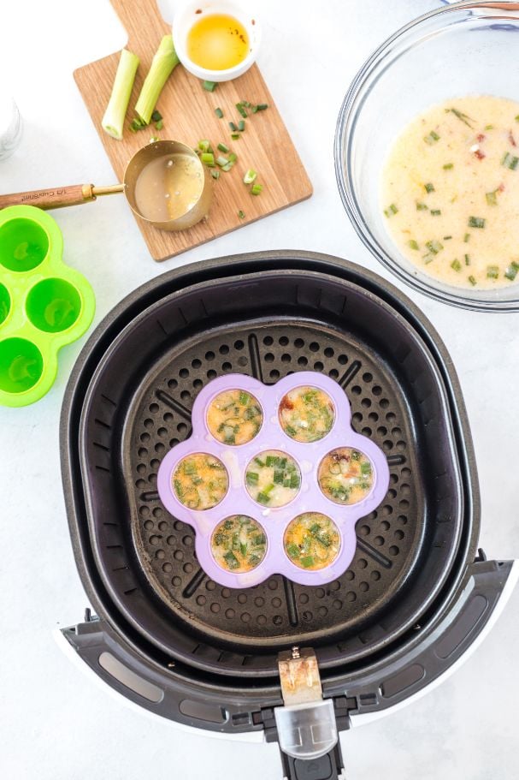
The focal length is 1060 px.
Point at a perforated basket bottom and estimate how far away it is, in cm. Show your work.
Pixel: (276, 593)
Edges: (250, 324), (304, 640)
Apparent size = sqrt((304 - 250)^2 + (640 - 324)^2) = 321 px
Actual size: about 23.4 cm
Distance = focal length * actual size / apparent size = 1060 * 23.4 / 321 = 77.3 cm
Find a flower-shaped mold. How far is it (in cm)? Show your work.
Pixel: (301, 497)
Edges: (197, 553), (349, 407)
Apparent size = sqrt((349 - 197)^2 + (553 - 407)^2) = 211 px
Actual size: about 15.4 cm
Distance = focal length * actual size / apparent size = 1060 * 15.4 / 211 = 77.4 cm
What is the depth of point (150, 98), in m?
0.803
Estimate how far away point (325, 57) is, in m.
0.831
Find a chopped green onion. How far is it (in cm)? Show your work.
Pixel: (120, 94)
Edges: (112, 137), (130, 51)
Apparent size = sqrt((130 - 112)^2 + (137 - 51)^2) = 88 px
Actual size: about 6.6 cm
Distance = focal length * actual size / apparent size = 1060 * 6.6 / 88 = 79.5 cm
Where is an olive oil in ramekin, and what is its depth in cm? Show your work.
Pixel: (217, 42)
Edges: (187, 43), (248, 41)
Apparent size = sqrt((248 - 187)^2 + (43 - 41)^2) = 61 px
Actual size: about 4.7 cm
Distance = focal length * actual size / apparent size = 1060 * 4.7 / 61 = 81.7 cm
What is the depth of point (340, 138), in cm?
79.3
